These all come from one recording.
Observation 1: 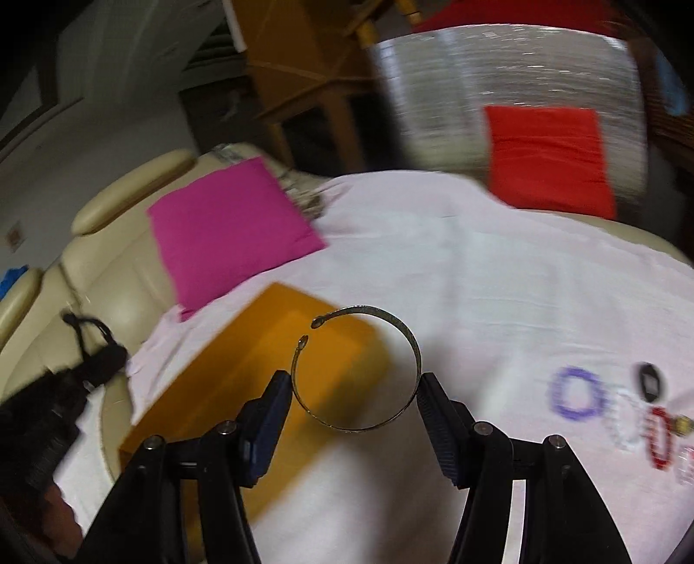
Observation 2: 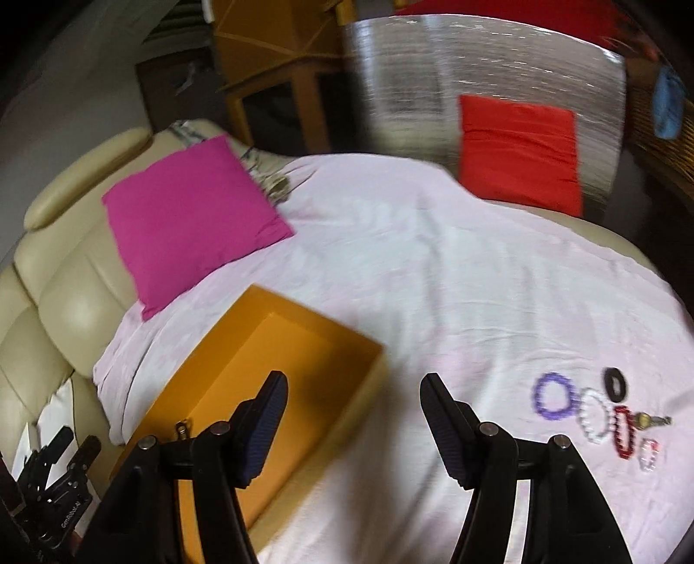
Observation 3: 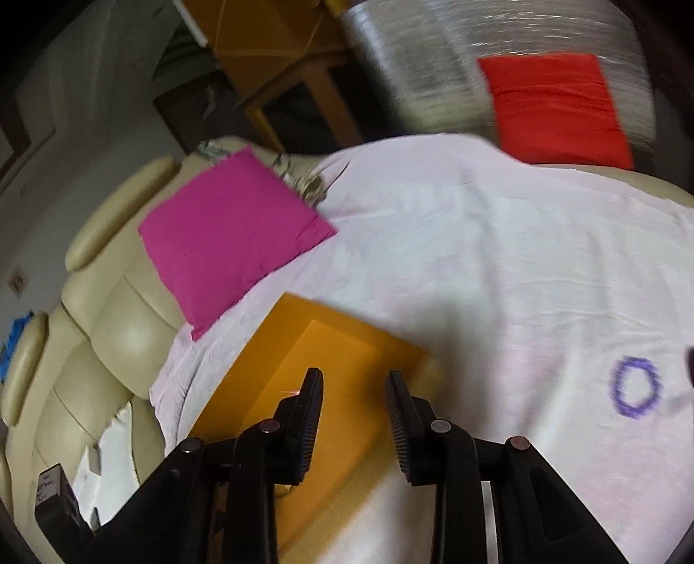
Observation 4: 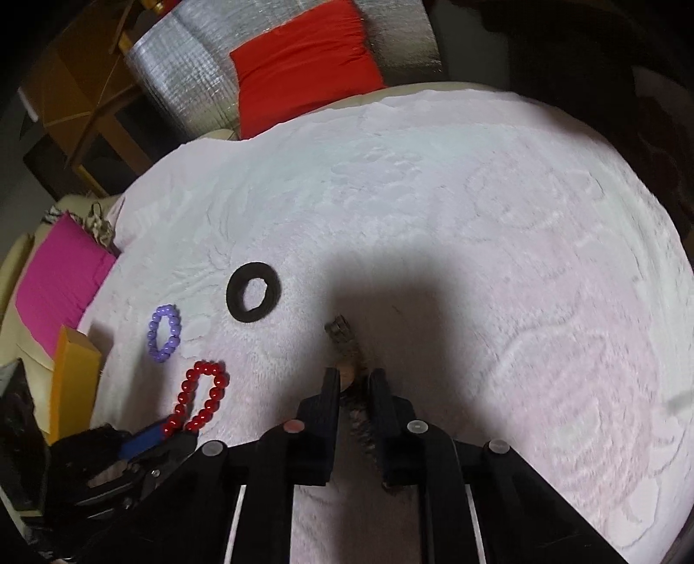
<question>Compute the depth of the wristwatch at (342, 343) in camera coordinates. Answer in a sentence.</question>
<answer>From where the picture was taken, the wristwatch at (342, 343) is about 5.6in away.</answer>
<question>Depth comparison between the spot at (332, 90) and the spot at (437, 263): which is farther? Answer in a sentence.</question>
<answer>In this photo, of the spot at (332, 90) and the spot at (437, 263), the more distant one is the spot at (332, 90).</answer>
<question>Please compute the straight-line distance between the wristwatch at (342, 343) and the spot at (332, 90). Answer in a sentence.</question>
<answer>The spot at (332, 90) lies at a distance from the wristwatch at (342, 343) of about 24.7in.</answer>
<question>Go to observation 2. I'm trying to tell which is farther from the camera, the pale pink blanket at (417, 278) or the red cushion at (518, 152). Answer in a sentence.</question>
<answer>Between the pale pink blanket at (417, 278) and the red cushion at (518, 152), the one lying at greater depth is the red cushion.</answer>
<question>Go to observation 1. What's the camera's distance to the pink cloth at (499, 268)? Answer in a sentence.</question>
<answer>The distance between the lens and the pink cloth at (499, 268) is 13.9in.</answer>
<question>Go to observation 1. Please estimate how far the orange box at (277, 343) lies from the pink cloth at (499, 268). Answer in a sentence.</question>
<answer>Measured point to point, the orange box at (277, 343) and the pink cloth at (499, 268) are 13.3in apart.</answer>
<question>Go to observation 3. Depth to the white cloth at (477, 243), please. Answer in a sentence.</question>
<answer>The white cloth at (477, 243) appears at a camera distance of 12.7in.</answer>
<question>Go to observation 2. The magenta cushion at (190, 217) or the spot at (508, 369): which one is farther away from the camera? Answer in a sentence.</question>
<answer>Of the magenta cushion at (190, 217) and the spot at (508, 369), the more remote from the camera is the magenta cushion at (190, 217).</answer>
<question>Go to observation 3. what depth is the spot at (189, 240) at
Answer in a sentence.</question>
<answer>The camera sees the spot at (189, 240) at a depth of 19.4in.</answer>
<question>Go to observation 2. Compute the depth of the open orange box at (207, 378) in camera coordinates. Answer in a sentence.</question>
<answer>The depth of the open orange box at (207, 378) is 12.1in.</answer>
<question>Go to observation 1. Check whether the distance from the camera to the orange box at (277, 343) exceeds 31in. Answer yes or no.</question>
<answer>No.</answer>
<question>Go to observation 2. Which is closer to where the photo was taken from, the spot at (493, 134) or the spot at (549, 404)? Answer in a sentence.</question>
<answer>Looking at the spot at (493, 134) and the spot at (549, 404), what sits nearer the lens is the spot at (549, 404).</answer>
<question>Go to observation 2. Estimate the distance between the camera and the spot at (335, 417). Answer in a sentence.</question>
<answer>Looking through the camera, the spot at (335, 417) is about 10.2in away.</answer>
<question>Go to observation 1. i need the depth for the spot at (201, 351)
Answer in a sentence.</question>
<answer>The depth at the spot at (201, 351) is 12.1in.</answer>
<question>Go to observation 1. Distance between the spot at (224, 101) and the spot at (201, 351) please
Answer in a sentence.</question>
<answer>The spot at (224, 101) and the spot at (201, 351) are 195.5in apart.</answer>
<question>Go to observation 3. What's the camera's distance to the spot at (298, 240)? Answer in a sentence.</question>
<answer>As far as I can tell, the spot at (298, 240) is 20.8in from the camera.</answer>
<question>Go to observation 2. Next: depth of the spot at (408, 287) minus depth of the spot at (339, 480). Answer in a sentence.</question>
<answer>Along the optical axis, the spot at (408, 287) lies beyond the spot at (339, 480) by 6.4in.</answer>
